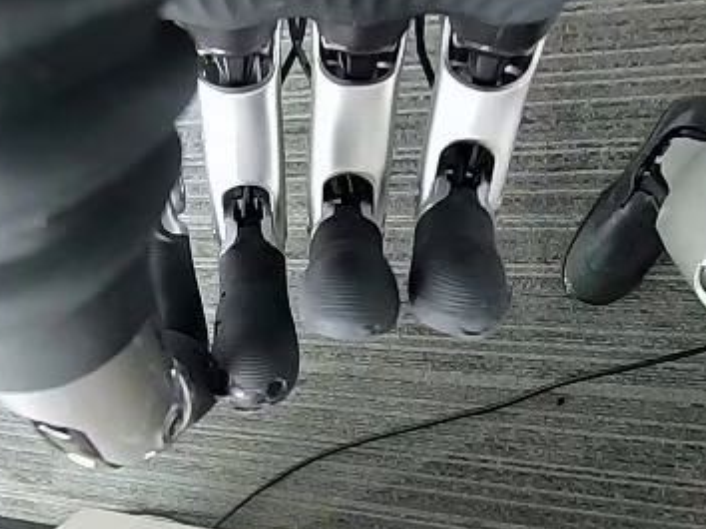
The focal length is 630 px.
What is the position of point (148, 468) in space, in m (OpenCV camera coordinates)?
(-0.251, 0.252, 0.745)

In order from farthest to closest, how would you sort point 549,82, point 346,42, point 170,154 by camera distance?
point 549,82 → point 346,42 → point 170,154

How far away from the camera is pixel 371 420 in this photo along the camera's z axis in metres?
0.679

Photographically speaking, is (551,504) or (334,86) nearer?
(334,86)

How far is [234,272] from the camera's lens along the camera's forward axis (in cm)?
12.8

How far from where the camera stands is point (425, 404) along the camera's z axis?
0.665 m

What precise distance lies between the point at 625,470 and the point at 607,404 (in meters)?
0.067

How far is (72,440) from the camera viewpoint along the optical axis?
92 millimetres

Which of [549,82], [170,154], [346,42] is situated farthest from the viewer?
[549,82]

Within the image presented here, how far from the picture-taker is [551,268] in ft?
2.061

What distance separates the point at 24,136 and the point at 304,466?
27.27 inches

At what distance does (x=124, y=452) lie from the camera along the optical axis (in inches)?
4.00

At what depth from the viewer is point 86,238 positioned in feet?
0.208

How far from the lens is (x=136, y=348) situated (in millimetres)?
84

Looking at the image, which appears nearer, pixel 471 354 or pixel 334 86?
pixel 334 86

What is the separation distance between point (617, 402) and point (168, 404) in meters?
0.607

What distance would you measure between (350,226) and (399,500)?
24.28 inches

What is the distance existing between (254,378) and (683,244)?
0.314 metres

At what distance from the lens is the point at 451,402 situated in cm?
66.0

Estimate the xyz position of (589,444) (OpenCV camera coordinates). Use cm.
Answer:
(23.1, 17.8, 63.8)

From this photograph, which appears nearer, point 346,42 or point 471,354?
point 346,42

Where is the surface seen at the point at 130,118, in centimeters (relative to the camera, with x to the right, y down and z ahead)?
(-2.1, -1.4, 6.0)

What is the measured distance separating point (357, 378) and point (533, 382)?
17.7cm
